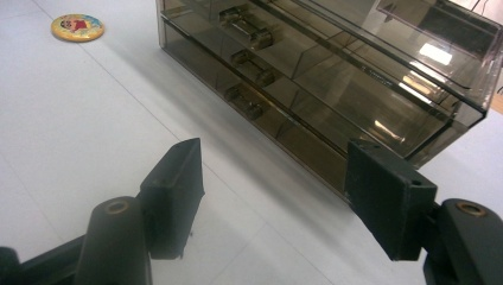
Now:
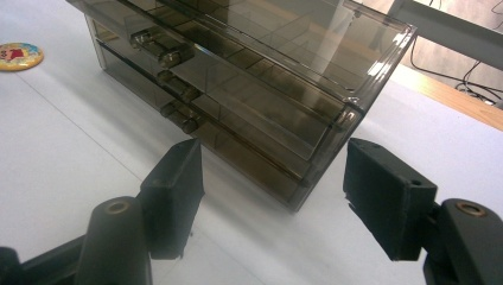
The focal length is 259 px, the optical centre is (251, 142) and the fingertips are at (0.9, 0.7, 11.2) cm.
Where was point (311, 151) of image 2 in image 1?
[412, 149]
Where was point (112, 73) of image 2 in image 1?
[170, 51]
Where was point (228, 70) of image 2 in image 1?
[327, 55]
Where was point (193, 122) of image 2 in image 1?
[258, 109]
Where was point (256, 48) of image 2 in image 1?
[359, 33]
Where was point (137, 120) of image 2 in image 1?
[195, 101]
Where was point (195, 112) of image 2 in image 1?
[265, 98]
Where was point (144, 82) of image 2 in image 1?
[207, 63]
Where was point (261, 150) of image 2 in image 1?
[334, 144]
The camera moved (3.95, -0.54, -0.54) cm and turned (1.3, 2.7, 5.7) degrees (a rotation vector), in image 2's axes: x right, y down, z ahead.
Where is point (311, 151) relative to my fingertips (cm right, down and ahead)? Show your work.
Same point in image 1: (412, 149)
Lens distortion: small
Corrected for the turn = (412, 149) rotated by (-1.3, -2.7, -5.7) degrees = (396, 140)
Shift in x = 396 - 311 = 85 px
Pixels from centre = 396 - 251 = 145 px
Depth = (focal length × move right - pixels from centre × move ahead) / shift = (259 × 3.95 - 145 × (-0.54)) / 85 = (1023.05 - (-78.3)) / 85 = 1101.35 / 85 = 13.0 cm
Right of the camera = (x - centre x) × depth / focal length = (311 - 251) × 13.0 / 259 = 3.0 cm
Down from the camera = (y - centre y) × depth / focal length = (151 - 142) × 13.0 / 259 = 0.5 cm
Offset = (right, down, depth) - fingertips = (3.0, 0.5, 13.0) - (0.9, 0.7, 11.2) = (2.1, -0.2, 1.8) cm
Between the fingers? no
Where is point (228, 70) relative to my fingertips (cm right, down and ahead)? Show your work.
Same point in image 1: (327, 55)
Lens distortion: small
Corrected for the turn = (327, 55) rotated by (-1.3, -2.7, -5.7) degrees = (305, 56)
Shift in x = 305 - 228 = 77 px
Pixels from centre = 305 - 251 = 54 px
Depth = (focal length × move right - pixels from centre × move ahead) / shift = (259 × 3.95 - 54 × (-0.54)) / 77 = (1023.05 - (-29.16)) / 77 = 1052.21 / 77 = 13.7 cm
Right of the camera = (x - centre x) × depth / focal length = (228 - 251) × 13.7 / 259 = -1.2 cm
Down from the camera = (y - centre y) × depth / focal length = (70 - 142) × 13.7 / 259 = -3.8 cm
Offset = (right, down, depth) - fingertips = (-1.2, -3.8, 13.7) - (0.9, 0.7, 11.2) = (-2.1, -4.5, 2.5) cm
Between the fingers? no
